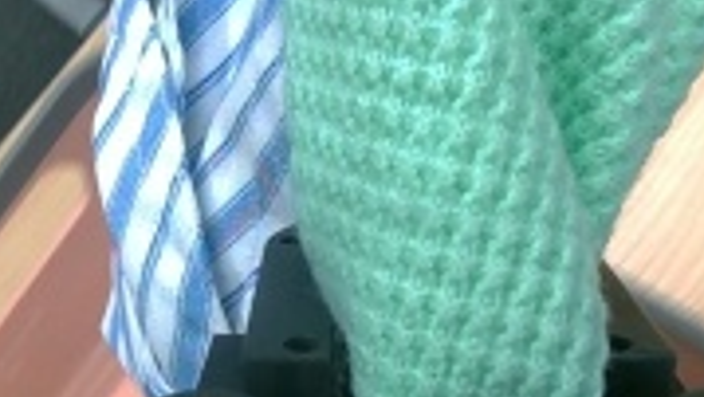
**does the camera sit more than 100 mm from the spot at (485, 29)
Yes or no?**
No.

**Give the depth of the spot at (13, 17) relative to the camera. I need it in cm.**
The spot at (13, 17) sits about 147.2 cm away.

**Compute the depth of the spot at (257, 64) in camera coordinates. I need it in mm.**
Its depth is about 150 mm.

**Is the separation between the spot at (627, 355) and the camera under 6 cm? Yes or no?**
No.

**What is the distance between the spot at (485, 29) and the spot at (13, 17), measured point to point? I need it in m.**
About 1.538 m.

